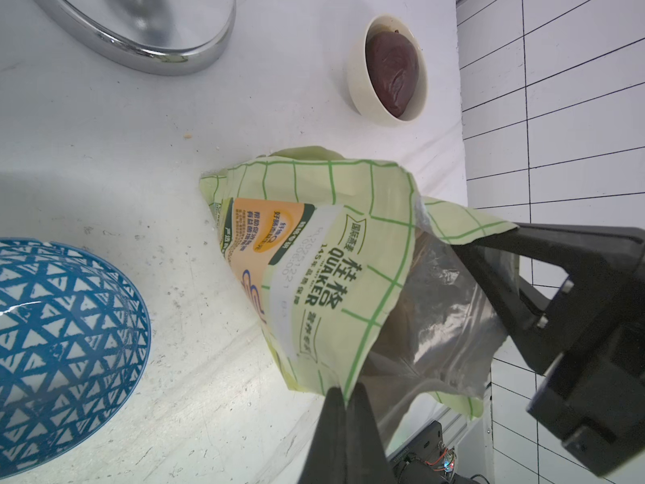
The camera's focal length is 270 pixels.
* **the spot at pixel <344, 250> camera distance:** 9.5 centimetres.
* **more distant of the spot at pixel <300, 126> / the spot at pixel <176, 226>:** The spot at pixel <300, 126>.
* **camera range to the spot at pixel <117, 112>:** 21.5 centimetres.
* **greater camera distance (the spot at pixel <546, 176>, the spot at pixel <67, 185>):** The spot at pixel <546, 176>.
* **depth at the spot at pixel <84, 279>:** 19.1 centimetres.
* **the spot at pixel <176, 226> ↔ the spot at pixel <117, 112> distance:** 9.0 centimetres.
